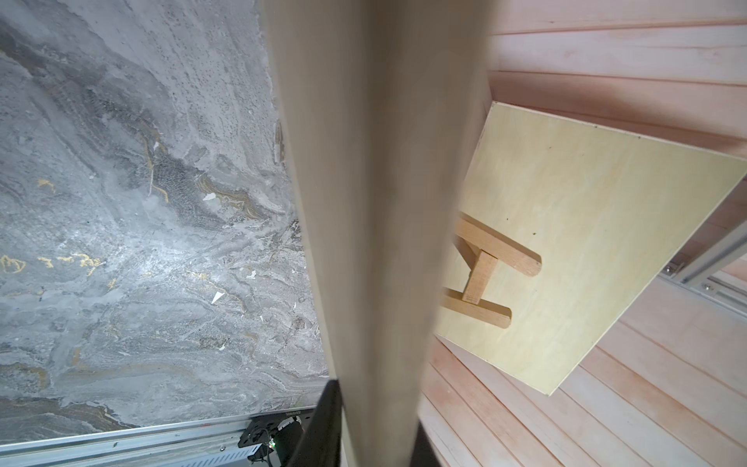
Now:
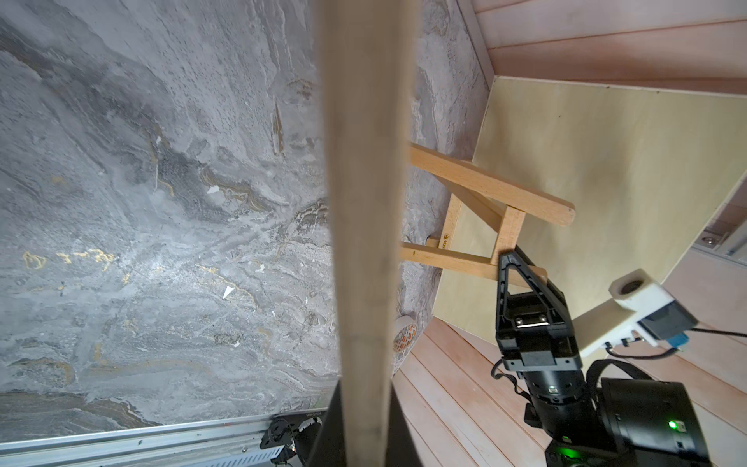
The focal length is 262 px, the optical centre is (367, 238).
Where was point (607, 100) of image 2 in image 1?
[594, 139]
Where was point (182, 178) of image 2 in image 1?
[178, 184]
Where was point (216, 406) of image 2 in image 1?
[197, 408]
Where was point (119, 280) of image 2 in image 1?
[104, 285]
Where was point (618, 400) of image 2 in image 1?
moved
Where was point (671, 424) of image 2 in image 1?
moved
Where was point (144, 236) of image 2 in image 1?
[134, 241]
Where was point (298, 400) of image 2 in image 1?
[279, 400]
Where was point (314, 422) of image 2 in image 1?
[293, 420]
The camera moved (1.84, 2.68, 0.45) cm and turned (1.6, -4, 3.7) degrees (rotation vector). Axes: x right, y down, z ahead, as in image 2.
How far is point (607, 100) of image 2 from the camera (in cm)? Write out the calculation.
In image 1: (594, 139)
Lens distortion: small, but non-square pixels can throw off triangulation
Depth by eye ≈ 32.0 cm
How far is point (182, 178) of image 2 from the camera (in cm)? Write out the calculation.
In image 1: (178, 184)
Lens distortion: small
Corrected for the turn = (178, 184) rotated by (-1.6, 4, -3.7) degrees = (203, 205)
Disparity in y = 205 - 178 = 27 px
Pixels from centre = 205 - 238 = -33 px
Depth = (focal length × move down - pixels from centre × move ahead) / disparity = (262 × 2.68 - (-33) × 0.45) / 27 = (702.16 - (-14.85)) / 27 = 717.01 / 27 = 26.6 cm
